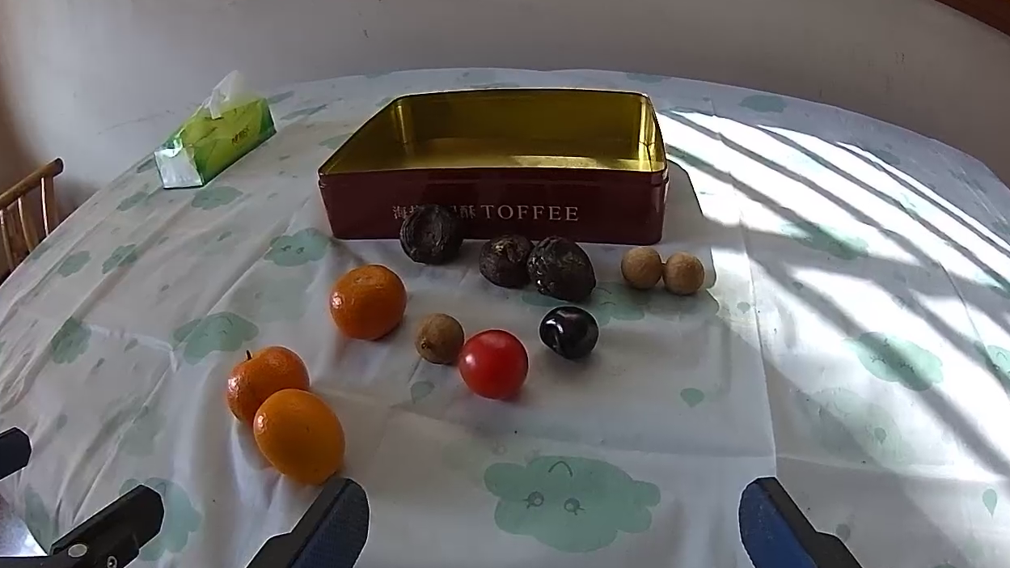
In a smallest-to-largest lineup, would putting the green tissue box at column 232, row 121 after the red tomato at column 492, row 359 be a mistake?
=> no
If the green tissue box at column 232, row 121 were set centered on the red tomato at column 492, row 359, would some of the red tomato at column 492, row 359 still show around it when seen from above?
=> no
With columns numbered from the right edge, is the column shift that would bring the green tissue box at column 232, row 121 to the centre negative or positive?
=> negative
